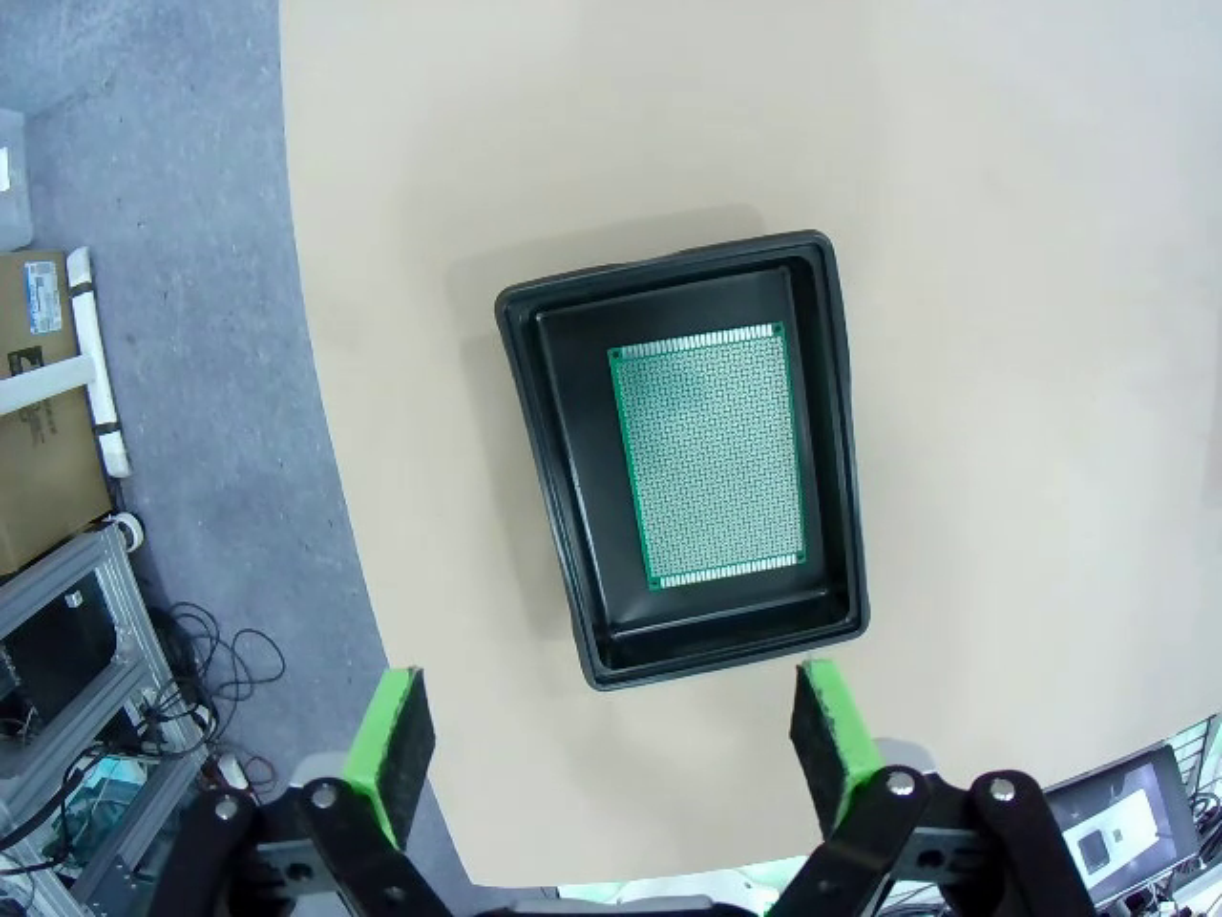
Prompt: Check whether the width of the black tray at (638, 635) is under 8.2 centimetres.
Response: No.

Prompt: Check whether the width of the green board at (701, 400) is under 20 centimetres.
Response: Yes.

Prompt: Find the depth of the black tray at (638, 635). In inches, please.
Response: 13.2 inches.

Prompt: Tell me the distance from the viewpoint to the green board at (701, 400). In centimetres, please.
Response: 30.4 centimetres.

